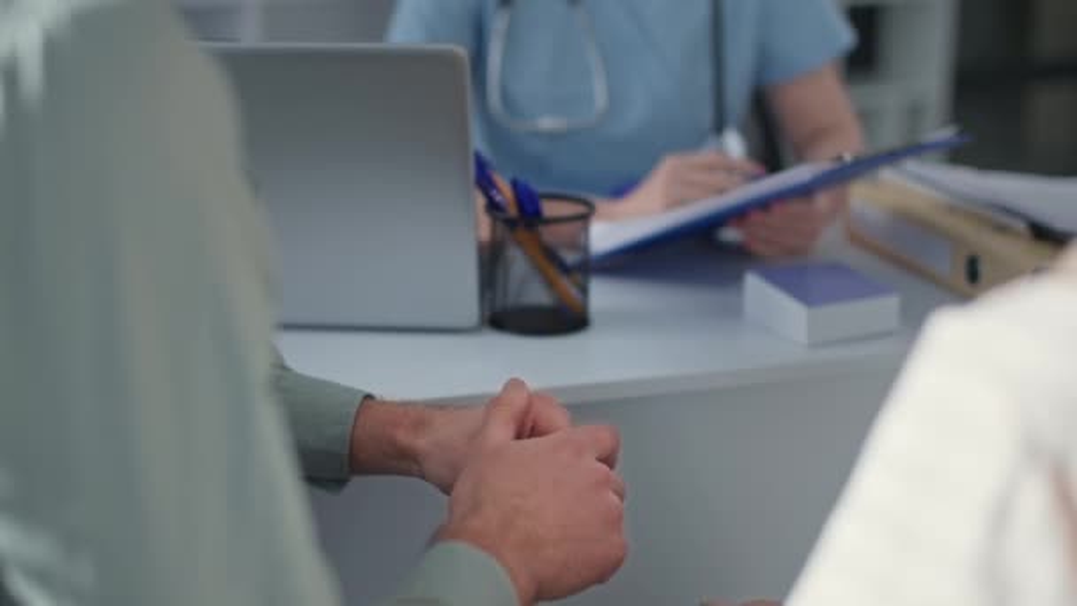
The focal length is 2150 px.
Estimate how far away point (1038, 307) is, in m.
0.907
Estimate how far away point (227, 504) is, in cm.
100.7
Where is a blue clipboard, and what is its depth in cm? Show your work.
Position in the image: (757, 197)
Opposite edges: (594, 247), (969, 137)
Size in the image = √((969 − 594)² + (247 − 137)²) = 391 px
Physical size ≈ 29.7 cm
Depth = focal length × physical size / size in the image = 2150 × 29.7 / 391 = 163.3 cm
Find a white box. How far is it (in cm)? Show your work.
Position in the image: (819, 302)
Opposite edges: (744, 295), (900, 312)
Size in the image = √((900 − 744)² + (312 − 295)²) = 157 px
Physical size ≈ 11.8 cm
Depth = focal length × physical size / size in the image = 2150 × 11.8 / 157 = 161.6 cm
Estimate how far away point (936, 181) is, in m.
1.823
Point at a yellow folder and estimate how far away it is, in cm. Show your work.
Position in the image: (941, 236)
Opposite edges: (851, 208), (1042, 268)
Size in the image = √((1042 − 851)² + (268 − 208)²) = 200 px
Physical size ≈ 16.3 cm
Depth = focal length × physical size / size in the image = 2150 × 16.3 / 200 = 175.2 cm
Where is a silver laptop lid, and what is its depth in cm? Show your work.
Position in the image: (365, 179)
Opposite edges: (316, 48), (418, 328)
Size in the image = √((418 − 316)² + (328 − 48)²) = 298 px
Physical size ≈ 22.2 cm
Depth = focal length × physical size / size in the image = 2150 × 22.2 / 298 = 160.2 cm
